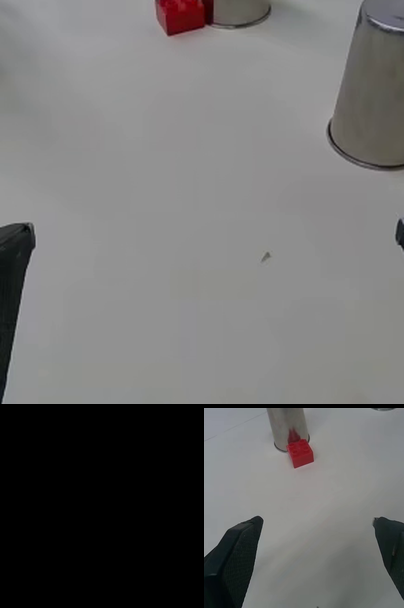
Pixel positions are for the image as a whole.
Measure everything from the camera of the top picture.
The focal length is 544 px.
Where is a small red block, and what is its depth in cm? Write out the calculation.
Location: (181, 10)
Edges: (158, 16), (202, 5)
Apparent span = sqrt((202 - 158)^2 + (16 - 5)^2) = 45 px
Actual span: about 3.5 cm
Depth = focal length * actual span / apparent span = 544 * 3.5 / 45 = 42.3 cm
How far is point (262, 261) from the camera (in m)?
0.27
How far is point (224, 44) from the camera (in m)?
0.41
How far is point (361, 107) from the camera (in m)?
0.29
